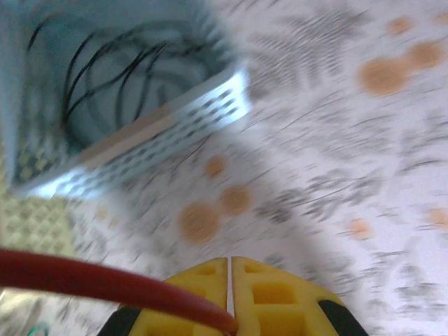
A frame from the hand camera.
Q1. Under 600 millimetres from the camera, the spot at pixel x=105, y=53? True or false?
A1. true

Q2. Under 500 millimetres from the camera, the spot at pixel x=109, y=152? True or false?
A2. true

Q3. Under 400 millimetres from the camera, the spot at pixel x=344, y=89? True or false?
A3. true

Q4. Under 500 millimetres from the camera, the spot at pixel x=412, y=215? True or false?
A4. true

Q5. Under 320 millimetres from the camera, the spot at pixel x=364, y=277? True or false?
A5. true

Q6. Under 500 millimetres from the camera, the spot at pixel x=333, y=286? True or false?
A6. true

